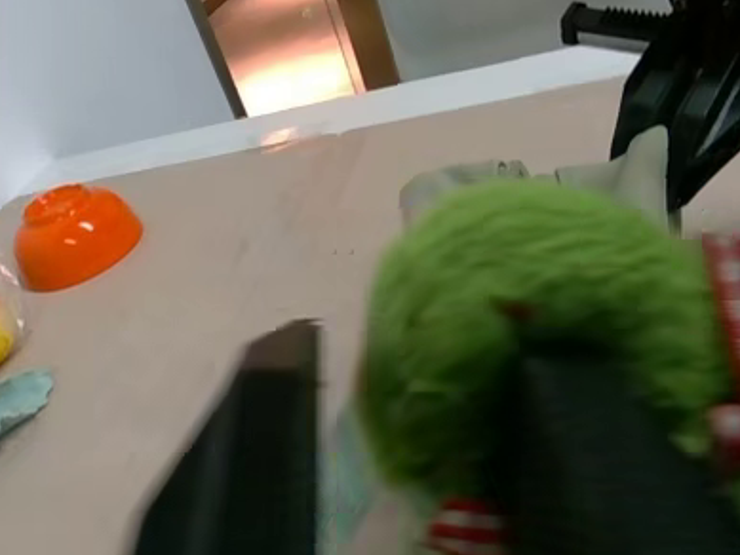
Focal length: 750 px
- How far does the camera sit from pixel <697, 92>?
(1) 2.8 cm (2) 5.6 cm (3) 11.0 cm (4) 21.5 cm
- 4
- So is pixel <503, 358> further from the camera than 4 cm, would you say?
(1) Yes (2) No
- 1
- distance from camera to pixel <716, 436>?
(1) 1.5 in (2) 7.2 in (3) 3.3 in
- 3
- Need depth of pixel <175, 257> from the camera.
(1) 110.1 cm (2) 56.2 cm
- 2
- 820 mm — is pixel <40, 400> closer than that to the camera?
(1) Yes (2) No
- 1
